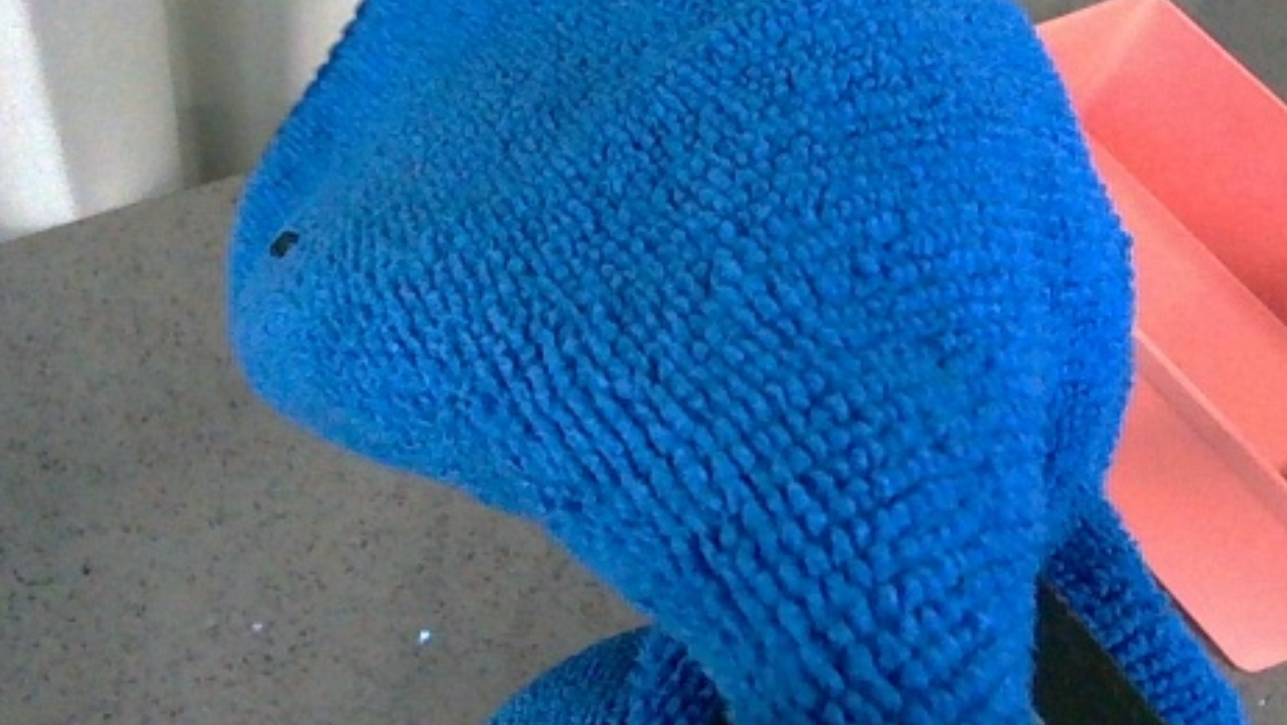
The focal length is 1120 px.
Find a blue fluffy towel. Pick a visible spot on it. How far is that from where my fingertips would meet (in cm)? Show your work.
Where the fingertips would meet: pixel (885, 538), depth ≈ 10.2 cm
Blue fluffy towel: pixel (681, 224), depth ≈ 8.5 cm
Ahead = object depth - fingertip depth = 8.5 - 10.2 = -1.7 cm
Right of the fingertips ≈ -1.7 cm
Down from the fingertips ≈ -2.7 cm
Straight-line distance = √(ahead² + right² + down²) = √((-1.7)² + (-1.7)² + (-2.7)²) = 3.6 cm
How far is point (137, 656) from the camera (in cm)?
37.6
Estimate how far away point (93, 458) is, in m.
0.416
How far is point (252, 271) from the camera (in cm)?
11.0
